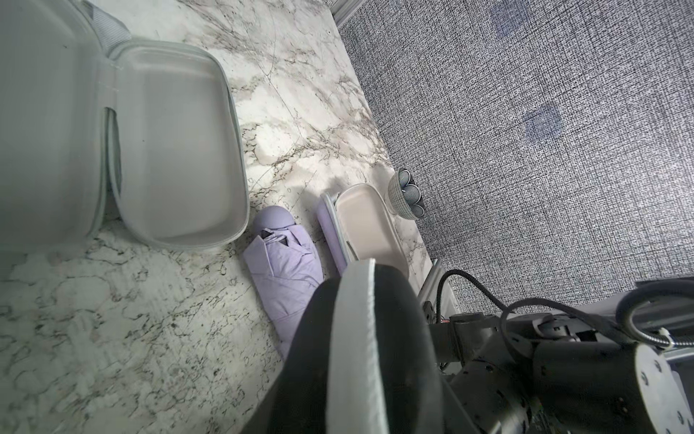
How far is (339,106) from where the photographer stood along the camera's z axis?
1.675 ft

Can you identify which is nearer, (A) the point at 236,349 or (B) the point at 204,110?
(A) the point at 236,349

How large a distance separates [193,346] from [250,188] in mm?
150

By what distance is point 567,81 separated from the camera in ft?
1.735

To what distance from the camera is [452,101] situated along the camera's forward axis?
0.628 meters

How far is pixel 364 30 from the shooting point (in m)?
0.670

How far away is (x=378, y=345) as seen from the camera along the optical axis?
6.3 centimetres

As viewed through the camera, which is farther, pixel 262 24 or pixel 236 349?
pixel 262 24

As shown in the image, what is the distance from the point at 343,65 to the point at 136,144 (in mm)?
525

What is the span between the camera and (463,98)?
61.7 centimetres

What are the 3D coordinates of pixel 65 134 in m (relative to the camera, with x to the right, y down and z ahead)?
(-0.187, -0.053, 0.157)

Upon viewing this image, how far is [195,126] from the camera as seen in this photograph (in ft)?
0.753

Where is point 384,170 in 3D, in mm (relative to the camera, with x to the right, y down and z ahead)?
(76, -118, 600)

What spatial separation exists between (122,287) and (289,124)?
10.56 inches

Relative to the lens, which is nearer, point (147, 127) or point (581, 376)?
point (581, 376)

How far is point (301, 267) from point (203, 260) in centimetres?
8.3

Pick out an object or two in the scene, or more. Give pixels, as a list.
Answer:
- black sleeve [401, 356]

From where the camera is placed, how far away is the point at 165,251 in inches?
7.45
